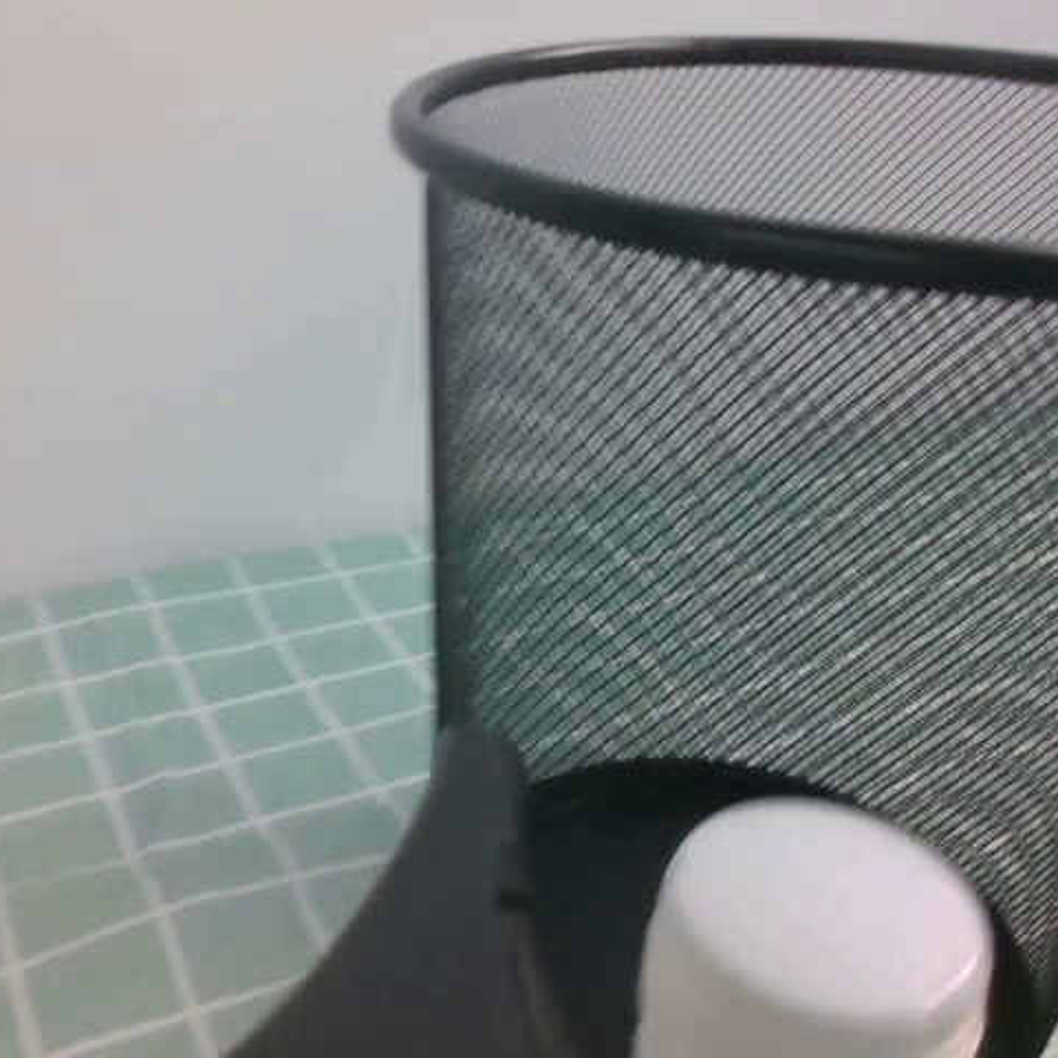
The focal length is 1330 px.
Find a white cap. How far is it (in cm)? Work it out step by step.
Location: (812, 931)
Endpoints: (651, 927), (988, 927)
Apparent size = 988 - 651 = 337 px
Actual size ≈ 4.0 cm
Distance = focal length × actual size / apparent size = 1330 × 4.0 / 337 = 15.8 cm
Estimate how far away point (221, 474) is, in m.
0.66
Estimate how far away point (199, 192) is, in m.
0.59
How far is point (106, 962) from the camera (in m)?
0.43
